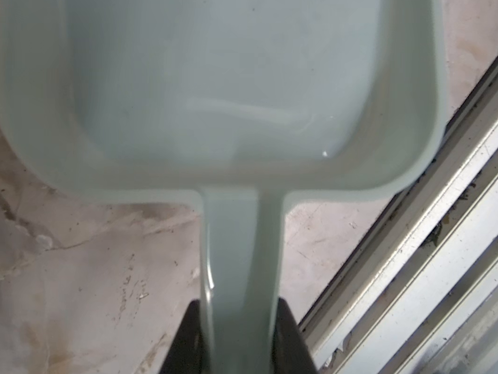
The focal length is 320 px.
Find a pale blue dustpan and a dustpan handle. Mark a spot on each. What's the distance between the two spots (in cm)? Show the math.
Pale blue dustpan: pixel (218, 60), depth ≈ 10.5 cm
Dustpan handle: pixel (241, 245), depth ≈ 8.1 cm
Difference across the image ≈ 5.0 cm
Depth difference = 10.5 − 8.1 = 2.4 cm
Total distance = √(difference across the image² + depth difference²) = √(5.0² + 2.4²) = 5.5 cm
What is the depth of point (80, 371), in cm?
18.1
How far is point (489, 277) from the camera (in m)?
0.165
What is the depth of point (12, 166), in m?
0.151
